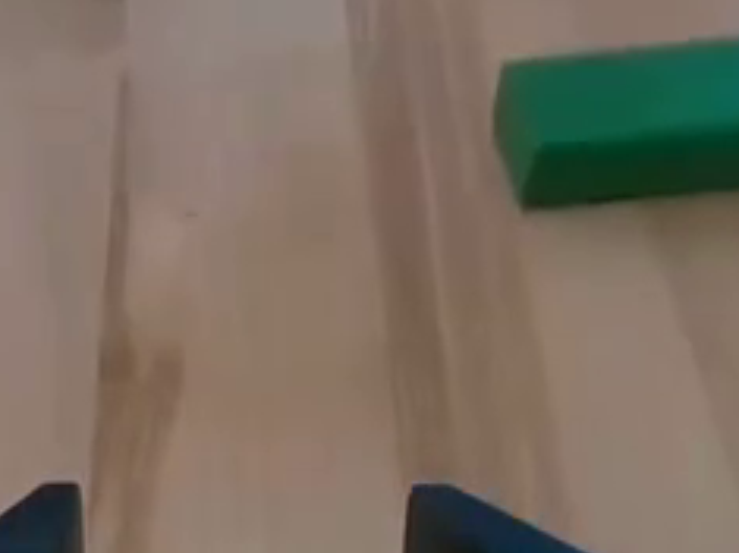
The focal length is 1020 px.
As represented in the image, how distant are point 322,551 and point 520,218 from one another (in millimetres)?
74

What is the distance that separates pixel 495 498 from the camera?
0.155 metres

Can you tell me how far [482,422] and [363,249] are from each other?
39 millimetres

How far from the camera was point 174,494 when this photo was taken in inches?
5.92

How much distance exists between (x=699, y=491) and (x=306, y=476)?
0.184ft

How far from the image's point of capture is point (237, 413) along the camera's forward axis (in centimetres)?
16.0

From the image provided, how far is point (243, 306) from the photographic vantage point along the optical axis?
0.571 feet

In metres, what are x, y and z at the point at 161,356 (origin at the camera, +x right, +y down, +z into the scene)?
(-0.034, 0.013, 0.166)

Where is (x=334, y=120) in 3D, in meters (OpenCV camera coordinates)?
(-0.008, -0.030, 0.205)

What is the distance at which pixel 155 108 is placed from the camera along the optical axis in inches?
8.06

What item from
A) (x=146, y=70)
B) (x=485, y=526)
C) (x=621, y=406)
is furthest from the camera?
(x=146, y=70)

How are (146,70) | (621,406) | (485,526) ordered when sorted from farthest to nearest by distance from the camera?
1. (146,70)
2. (621,406)
3. (485,526)

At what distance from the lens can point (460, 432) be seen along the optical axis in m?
0.162

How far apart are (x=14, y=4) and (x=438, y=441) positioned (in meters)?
0.142

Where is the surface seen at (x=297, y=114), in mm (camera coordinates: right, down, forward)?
(-15, -32, 205)

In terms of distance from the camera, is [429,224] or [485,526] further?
[429,224]

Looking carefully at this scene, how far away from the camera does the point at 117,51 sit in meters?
0.216

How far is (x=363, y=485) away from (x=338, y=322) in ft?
0.101

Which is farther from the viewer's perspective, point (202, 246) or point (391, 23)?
point (391, 23)

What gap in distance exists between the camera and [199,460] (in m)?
0.154

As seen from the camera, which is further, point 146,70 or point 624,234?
point 146,70

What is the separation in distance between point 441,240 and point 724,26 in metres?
0.082

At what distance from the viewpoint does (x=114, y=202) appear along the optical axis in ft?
0.615
